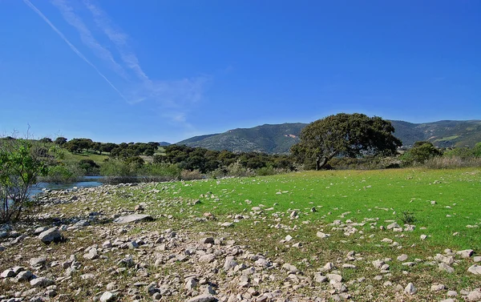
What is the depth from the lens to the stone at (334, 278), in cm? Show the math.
Opposite edges: (326, 276), (342, 278)
True size across the line of sight ≈ 26.8 cm
Apparent size = √((342 - 326)² + (278 - 276)²) = 16 px
Focal length ≈ 280 px
Distance from the camera = focal length · true size / apparent size = 280 · 26.8 / 16 = 469.0 cm
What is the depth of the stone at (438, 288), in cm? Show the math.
Opposite edges: (430, 288), (445, 286)
True size across the line of sight ≈ 22.2 cm
Apparent size = √((445 - 430)² + (288 - 286)²) = 15 px
Distance from the camera = focal length · true size / apparent size = 280 · 22.2 / 15 = 414.4 cm
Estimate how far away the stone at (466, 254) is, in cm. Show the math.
Opposite edges: (457, 254), (474, 251)
True size across the line of sight ≈ 31.8 cm
Apparent size = √((474 - 457)² + (254 - 251)²) = 17 px
Distance from the camera = focal length · true size / apparent size = 280 · 31.8 / 17 = 523.8 cm
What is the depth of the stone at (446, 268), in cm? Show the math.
Opposite edges: (437, 265), (454, 270)
True size across the line of sight ≈ 29.0 cm
Apparent size = √((454 - 437)² + (270 - 265)²) = 18 px
Distance from the camera = focal length · true size / apparent size = 280 · 29.0 / 18 = 451.1 cm
